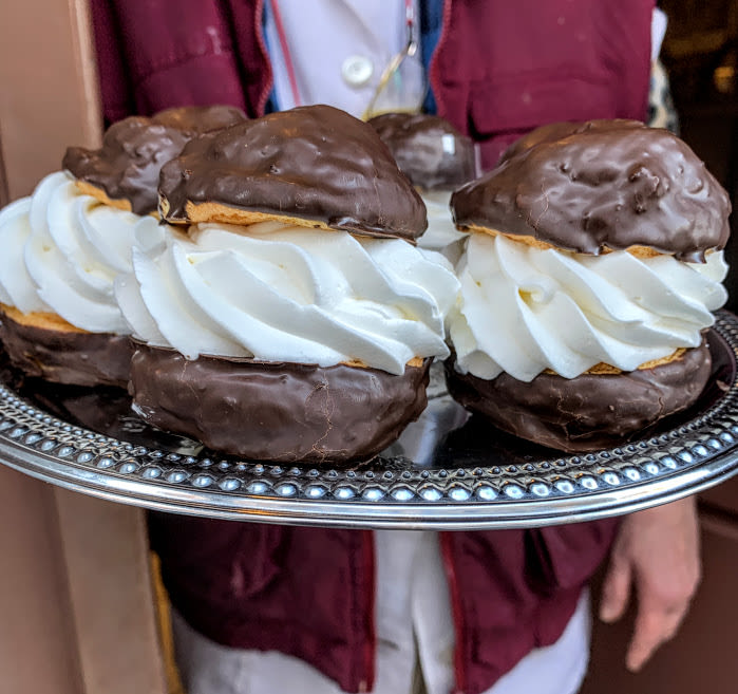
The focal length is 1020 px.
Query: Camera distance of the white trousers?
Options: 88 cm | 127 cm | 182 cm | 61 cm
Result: 88 cm
